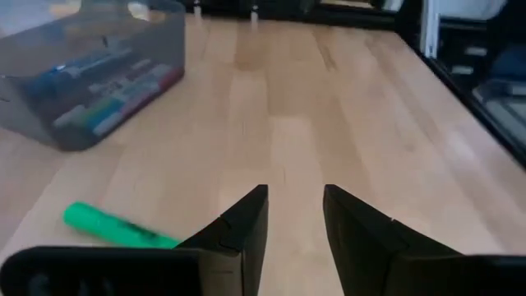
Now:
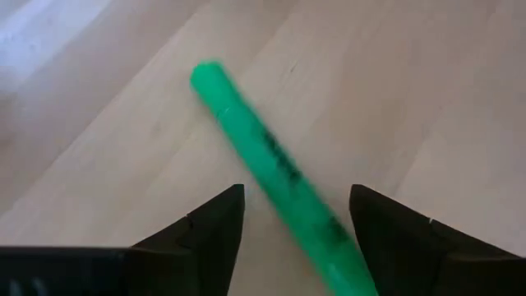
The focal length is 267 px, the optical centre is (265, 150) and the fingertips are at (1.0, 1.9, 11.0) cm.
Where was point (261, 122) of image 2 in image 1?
[123, 220]
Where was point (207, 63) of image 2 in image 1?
[73, 204]
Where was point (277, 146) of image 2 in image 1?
[137, 227]
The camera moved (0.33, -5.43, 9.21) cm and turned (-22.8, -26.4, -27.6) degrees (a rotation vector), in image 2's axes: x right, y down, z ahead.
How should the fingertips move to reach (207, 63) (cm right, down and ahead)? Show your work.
In image 1: (73, 204)
Lens distortion: small, but the point shifts too little to triangulate reliably
Estimated depth ≈ 12.5 cm
Right of the camera = (x - centre x) * depth / focal length = (207 - 265) * 12.5 / 267 = -2.7 cm
Down from the camera = (y - centre y) * depth / focal length = (63 - 150) * 12.5 / 267 = -4.1 cm
Offset = (right, down, depth) - fingertips = (-2.7, -4.1, 12.5) - (1.0, 1.9, 11.0) = (-3.7, -6.0, 1.5) cm
Would closing now pinch that exact spot? no
